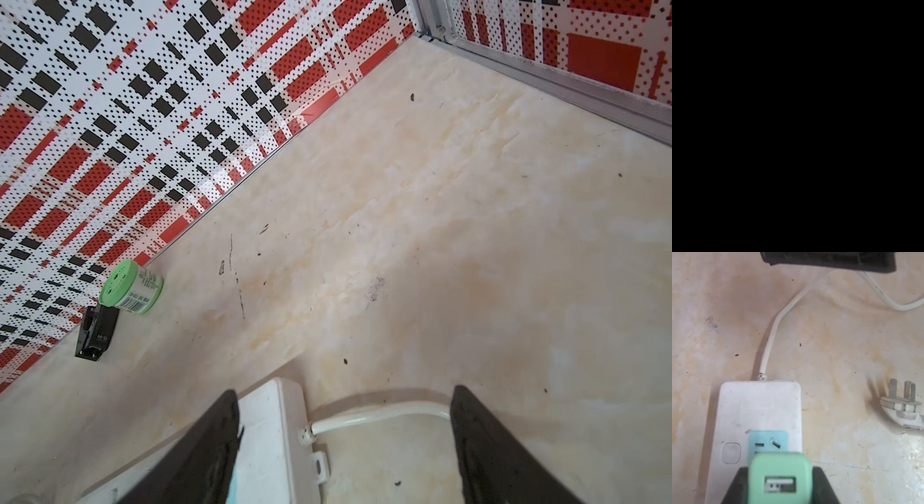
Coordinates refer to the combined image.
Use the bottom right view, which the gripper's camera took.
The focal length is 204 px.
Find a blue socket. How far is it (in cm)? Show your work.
Location: (768, 440)
Opposite edges: (748, 447), (788, 447)
Span in the image = 788 - 748 = 40 px
Real span ≈ 3.4 cm
Distance from the camera = focal length * real span / span in the image = 204 * 3.4 / 40 = 17.3 cm
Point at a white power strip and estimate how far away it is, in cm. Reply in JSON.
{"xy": [758, 410], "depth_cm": 18.4}
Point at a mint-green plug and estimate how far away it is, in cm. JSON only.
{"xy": [780, 498], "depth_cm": 7.4}
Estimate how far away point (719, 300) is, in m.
0.275
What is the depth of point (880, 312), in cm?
24.7
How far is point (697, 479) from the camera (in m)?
0.194
